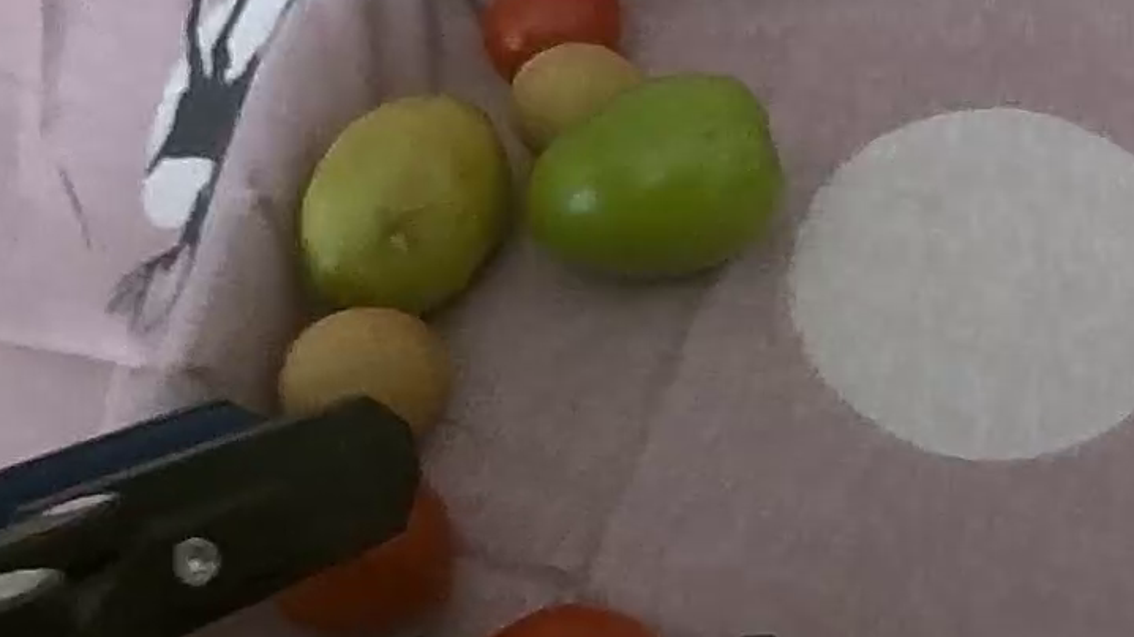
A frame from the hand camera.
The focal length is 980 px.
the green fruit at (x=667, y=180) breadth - 4.2 centimetres
